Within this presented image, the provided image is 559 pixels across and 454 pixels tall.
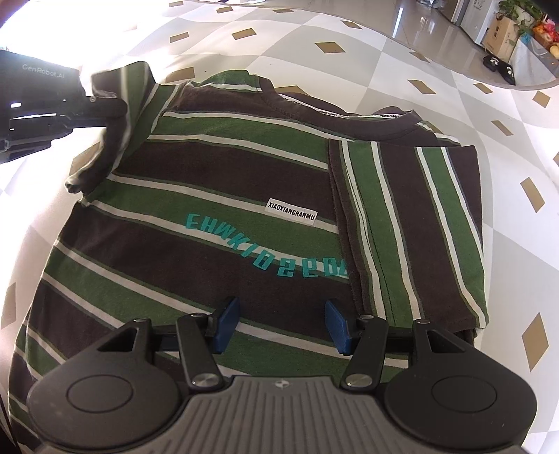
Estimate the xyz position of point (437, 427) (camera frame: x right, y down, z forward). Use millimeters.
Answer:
(32, 38, 36)

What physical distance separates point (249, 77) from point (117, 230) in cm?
20.9

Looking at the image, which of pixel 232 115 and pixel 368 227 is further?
pixel 232 115

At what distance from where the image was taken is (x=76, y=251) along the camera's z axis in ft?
0.579

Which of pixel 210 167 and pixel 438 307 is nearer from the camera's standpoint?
pixel 438 307

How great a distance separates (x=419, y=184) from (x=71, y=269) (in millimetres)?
313

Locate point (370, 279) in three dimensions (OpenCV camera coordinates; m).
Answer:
(0.062, 0.025, 0.171)

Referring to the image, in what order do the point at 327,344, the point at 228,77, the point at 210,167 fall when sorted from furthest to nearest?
the point at 228,77, the point at 210,167, the point at 327,344

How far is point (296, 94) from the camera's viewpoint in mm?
246

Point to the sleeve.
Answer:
(136, 96)

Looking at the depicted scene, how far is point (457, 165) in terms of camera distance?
20.5 centimetres

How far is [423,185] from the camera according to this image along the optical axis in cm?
20.1

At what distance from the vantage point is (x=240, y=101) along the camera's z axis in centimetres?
23.1

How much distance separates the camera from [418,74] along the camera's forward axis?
36.6 centimetres

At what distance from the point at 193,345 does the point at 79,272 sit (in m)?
0.171

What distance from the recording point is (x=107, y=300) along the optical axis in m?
0.162

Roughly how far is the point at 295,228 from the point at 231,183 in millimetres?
64

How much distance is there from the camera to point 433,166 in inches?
8.14

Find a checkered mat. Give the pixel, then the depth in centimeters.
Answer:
[436,63], 42.2 centimeters
